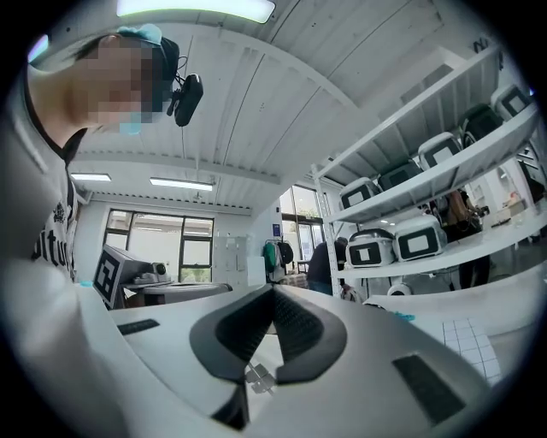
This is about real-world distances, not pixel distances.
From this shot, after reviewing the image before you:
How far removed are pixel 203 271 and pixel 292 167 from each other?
3.36 meters

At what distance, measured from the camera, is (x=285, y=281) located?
2886 mm

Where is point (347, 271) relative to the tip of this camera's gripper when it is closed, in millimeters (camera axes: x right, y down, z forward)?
(499, 298, 638)

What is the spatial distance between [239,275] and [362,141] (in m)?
3.26

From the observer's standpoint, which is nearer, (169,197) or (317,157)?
(317,157)

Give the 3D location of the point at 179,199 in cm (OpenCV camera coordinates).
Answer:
(-249.1, -49.6, 297.4)

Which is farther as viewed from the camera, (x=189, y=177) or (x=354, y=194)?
(x=189, y=177)

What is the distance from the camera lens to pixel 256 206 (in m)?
3.67

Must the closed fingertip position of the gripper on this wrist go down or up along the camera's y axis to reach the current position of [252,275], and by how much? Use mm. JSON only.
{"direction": "down", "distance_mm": 1370}

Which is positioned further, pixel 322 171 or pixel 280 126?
pixel 280 126

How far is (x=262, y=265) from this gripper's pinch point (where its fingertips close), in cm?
332.4

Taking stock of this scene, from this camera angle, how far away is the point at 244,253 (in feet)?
10.34

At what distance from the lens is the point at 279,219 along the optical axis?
4.27 metres

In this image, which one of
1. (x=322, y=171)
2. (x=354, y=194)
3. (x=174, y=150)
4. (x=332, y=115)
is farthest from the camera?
(x=174, y=150)

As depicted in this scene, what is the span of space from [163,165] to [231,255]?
2.35 meters

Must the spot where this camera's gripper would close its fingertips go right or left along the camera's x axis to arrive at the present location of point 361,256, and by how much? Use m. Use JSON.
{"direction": "right", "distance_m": 0.597}

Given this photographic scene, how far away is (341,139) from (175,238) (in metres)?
4.15

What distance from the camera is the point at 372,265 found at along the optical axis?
2.185 feet

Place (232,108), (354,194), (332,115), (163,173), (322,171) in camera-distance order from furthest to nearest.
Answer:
1. (163,173)
2. (332,115)
3. (232,108)
4. (322,171)
5. (354,194)

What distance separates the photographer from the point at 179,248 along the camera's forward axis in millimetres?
2951

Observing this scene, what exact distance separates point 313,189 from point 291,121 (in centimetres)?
438.0

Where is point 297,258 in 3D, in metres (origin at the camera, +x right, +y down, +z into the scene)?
(0.810, 1.349, 4.152)

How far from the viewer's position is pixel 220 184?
262.4cm

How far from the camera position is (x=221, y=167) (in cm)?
204.5

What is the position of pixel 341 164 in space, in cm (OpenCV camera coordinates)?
(56.5, -44.1, 94.2)

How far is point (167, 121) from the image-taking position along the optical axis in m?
1.12

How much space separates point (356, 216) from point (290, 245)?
3061mm
